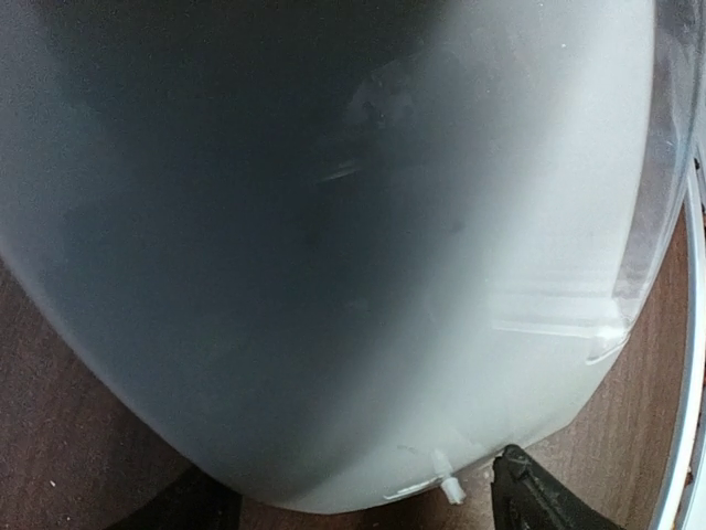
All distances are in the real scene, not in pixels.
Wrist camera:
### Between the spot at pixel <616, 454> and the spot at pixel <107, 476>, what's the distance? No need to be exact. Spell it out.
Nine inches.

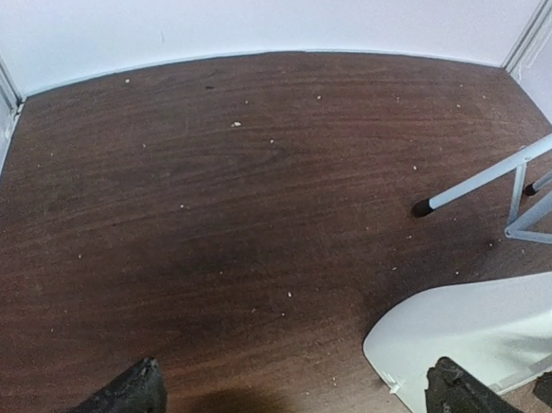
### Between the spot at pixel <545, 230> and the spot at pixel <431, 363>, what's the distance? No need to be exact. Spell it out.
Fifteen inches.

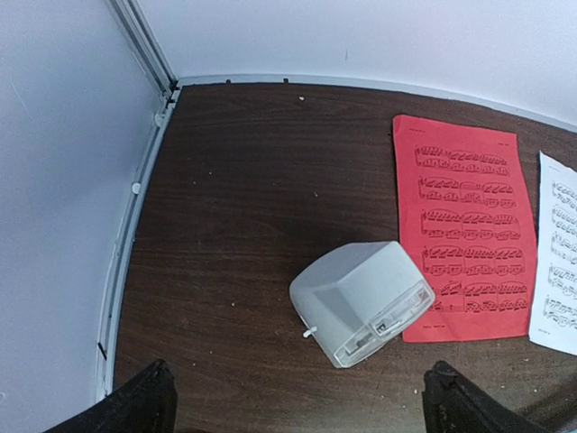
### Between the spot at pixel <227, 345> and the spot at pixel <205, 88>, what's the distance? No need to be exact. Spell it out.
Fifteen inches.

